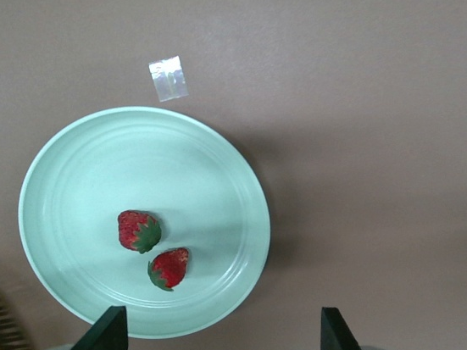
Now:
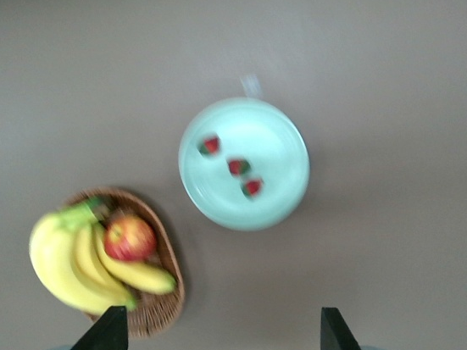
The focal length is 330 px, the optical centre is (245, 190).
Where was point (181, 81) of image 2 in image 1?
[28, 59]
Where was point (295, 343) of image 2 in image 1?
out of view
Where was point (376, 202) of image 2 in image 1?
[385, 296]
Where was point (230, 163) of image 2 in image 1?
[124, 224]
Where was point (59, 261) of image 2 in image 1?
out of view
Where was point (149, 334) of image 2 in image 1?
out of view
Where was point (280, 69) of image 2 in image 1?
[226, 51]
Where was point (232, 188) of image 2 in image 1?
[131, 267]
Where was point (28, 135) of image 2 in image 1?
out of view
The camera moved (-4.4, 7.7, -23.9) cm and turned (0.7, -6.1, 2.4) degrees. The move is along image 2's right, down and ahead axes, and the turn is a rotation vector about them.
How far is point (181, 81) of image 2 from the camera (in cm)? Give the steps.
In image 1: (28, 59)
Lens distortion: small
With the camera's turn undone = (28, 59) rotated by (-0.7, 6.1, -2.4) degrees = (71, 79)
Disparity in x = 71 − 181 = -110 px
Pixels from centre = 71 − 245 = -174 px
Depth = (focal length × move right − pixels from centre × move ahead) ÷ disparity = (330 × (-4.4) − (-174) × (-23.9)) ÷ (-110) = (-1452 − 4158.6) ÷ (-110) = -5610.6 ÷ (-110) = 51.0 cm
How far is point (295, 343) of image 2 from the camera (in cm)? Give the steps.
In image 1: out of view, so can't triangulate
Depth ≈ 60.6 cm
